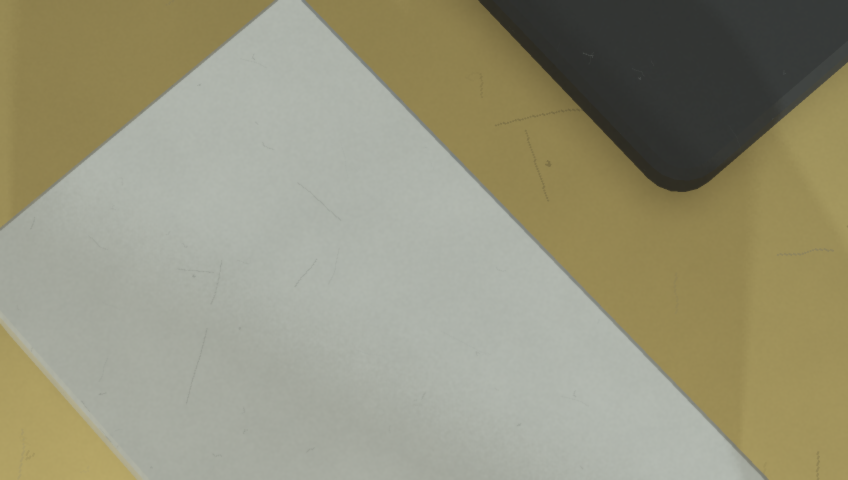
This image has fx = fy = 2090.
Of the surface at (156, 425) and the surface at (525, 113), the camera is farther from the surface at (525, 113).
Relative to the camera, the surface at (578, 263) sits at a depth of 44.6 cm.
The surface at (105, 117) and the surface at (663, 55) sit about 12.2 cm from each other.
